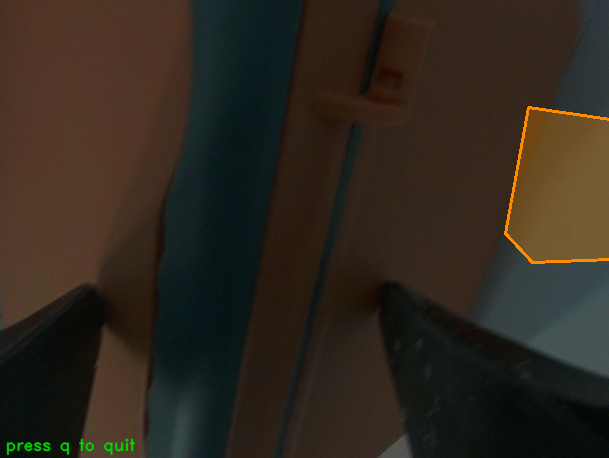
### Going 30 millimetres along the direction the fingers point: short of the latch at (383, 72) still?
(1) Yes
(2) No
(2) No

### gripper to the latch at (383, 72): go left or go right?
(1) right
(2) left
(1) right

